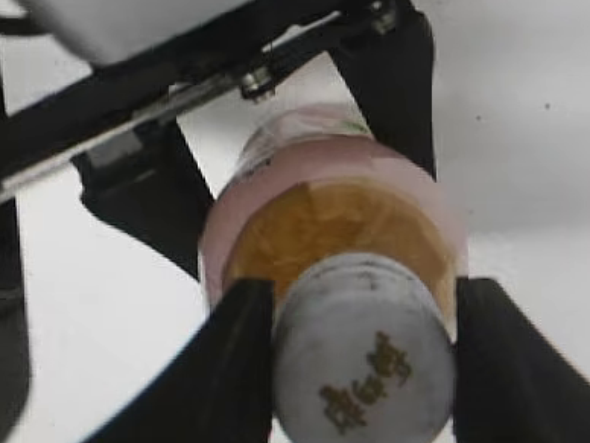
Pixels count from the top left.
Operator: What's the distance from the claw tips to the white cap at [364, 367]?
Robot: That's about 0.020 metres.
